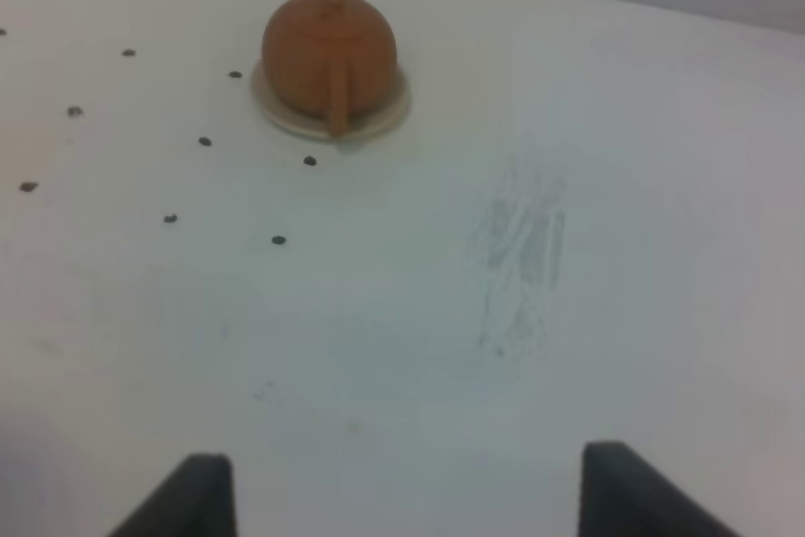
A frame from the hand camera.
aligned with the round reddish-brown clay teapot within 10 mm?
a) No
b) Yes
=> a
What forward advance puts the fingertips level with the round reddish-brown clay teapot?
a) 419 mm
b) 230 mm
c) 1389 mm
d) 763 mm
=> a
